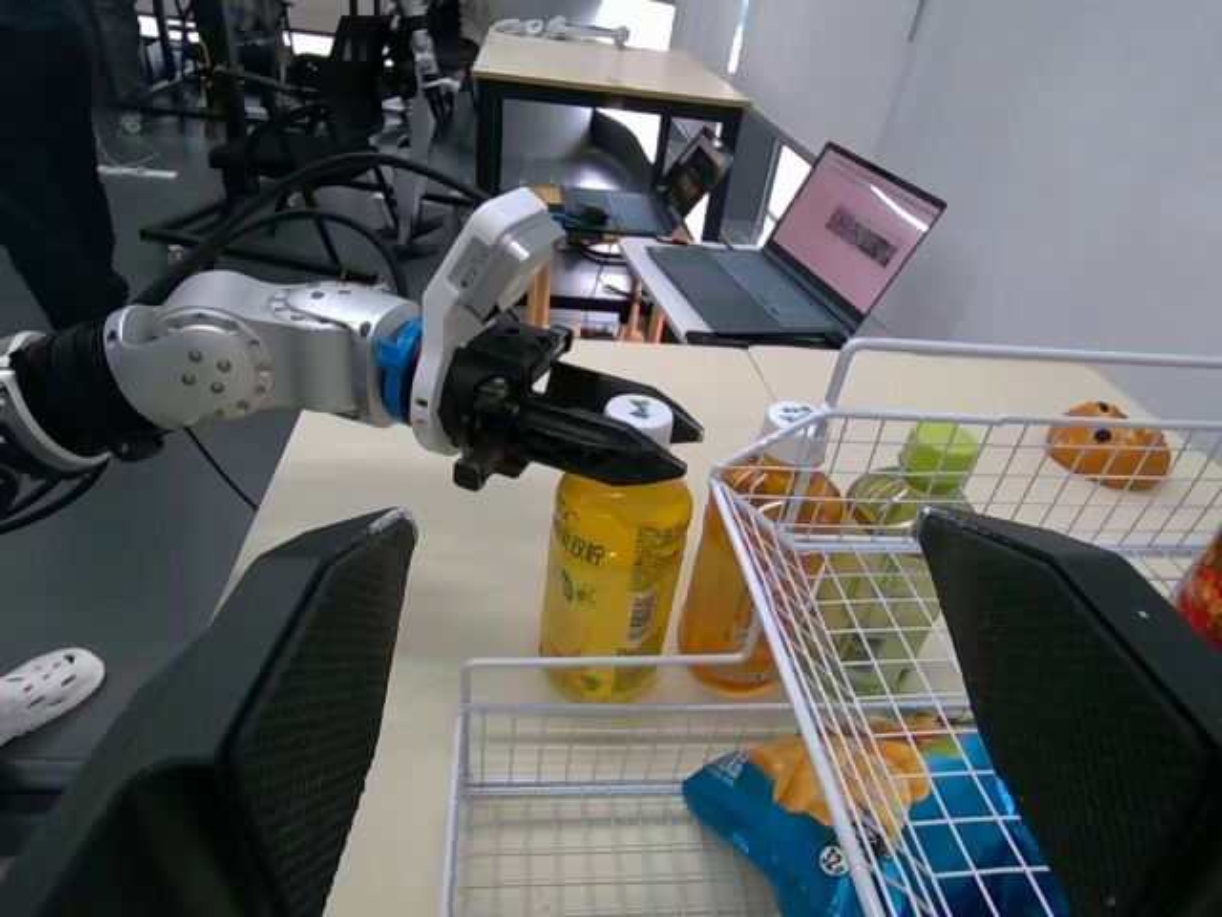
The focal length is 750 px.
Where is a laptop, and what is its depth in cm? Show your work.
Pixel: (854, 224)
Edges: (704, 320), (923, 191)
Size in the image = √((923 - 704)² + (320 - 191)²) = 254 px
Actual size ≈ 34.9 cm
Depth = focal length · actual size / size in the image = 750 · 34.9 / 254 = 103.1 cm
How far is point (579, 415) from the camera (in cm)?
30.5
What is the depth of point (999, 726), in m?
0.084
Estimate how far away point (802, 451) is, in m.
0.246
